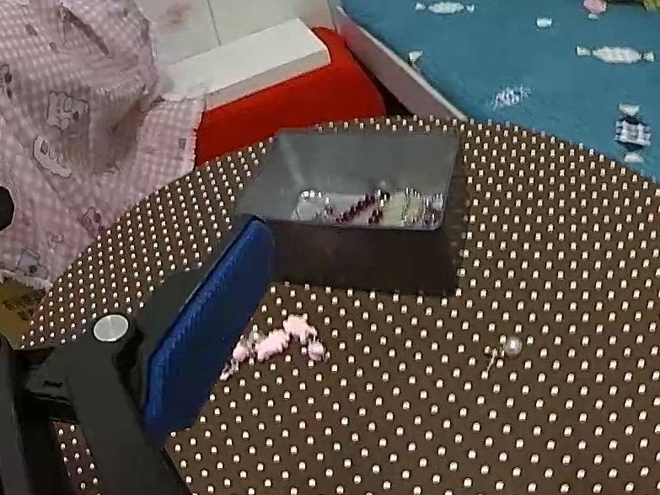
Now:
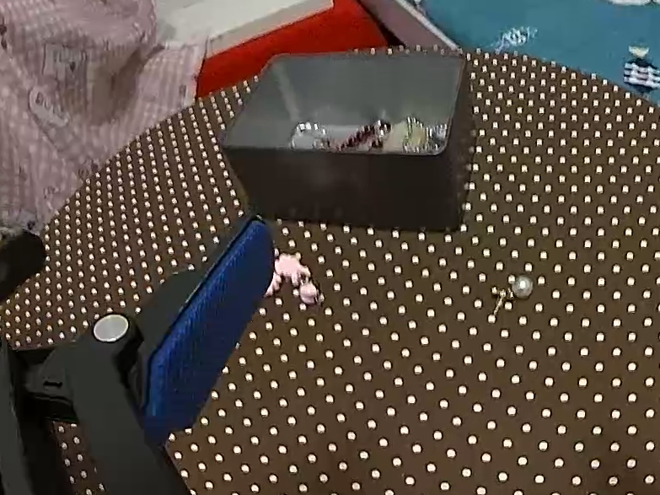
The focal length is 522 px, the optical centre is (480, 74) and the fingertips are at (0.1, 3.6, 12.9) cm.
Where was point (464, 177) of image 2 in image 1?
[459, 245]
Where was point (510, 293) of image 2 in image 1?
[501, 352]
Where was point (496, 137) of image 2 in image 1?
[488, 207]
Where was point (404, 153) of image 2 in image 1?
[403, 226]
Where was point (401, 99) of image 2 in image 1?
[399, 171]
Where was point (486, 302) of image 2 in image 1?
[480, 360]
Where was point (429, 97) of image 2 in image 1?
[426, 170]
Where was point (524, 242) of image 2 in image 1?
[515, 305]
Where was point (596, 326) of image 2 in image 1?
[580, 381]
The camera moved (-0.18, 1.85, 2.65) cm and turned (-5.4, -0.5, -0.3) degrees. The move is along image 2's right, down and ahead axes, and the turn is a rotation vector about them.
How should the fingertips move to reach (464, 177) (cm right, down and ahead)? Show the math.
Same point in image 1: (459, 245)
Lens distortion: too large to triangulate
Depth ≈ 32.1 cm
Right of the camera = (x - centre x) · depth / focal length = (464 - 480) · 32.1 / 522 = -1.0 cm
Down from the camera = (y - centre y) · depth / focal length = (177 - 74) · 32.1 / 522 = 6.3 cm
Offset = (right, down, depth) - fingertips = (-1.0, 6.3, 32.1) - (0.1, 3.6, 12.9) = (-1.1, 2.7, 19.2) cm
Is that point where the fingertips would close? no
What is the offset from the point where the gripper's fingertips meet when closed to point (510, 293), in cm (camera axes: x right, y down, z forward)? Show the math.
Same point in image 1: (501, 352)
Lens distortion: too large to triangulate
Depth ≈ 26.4 cm
Right of the camera ≈ 1.6 cm
Down from the camera ≈ 11.8 cm
Offset = (right, down, depth) - fingertips = (1.6, 11.8, 26.4) - (0.1, 3.6, 12.9) = (1.5, 8.2, 13.5) cm
Is that point where the fingertips would close? no
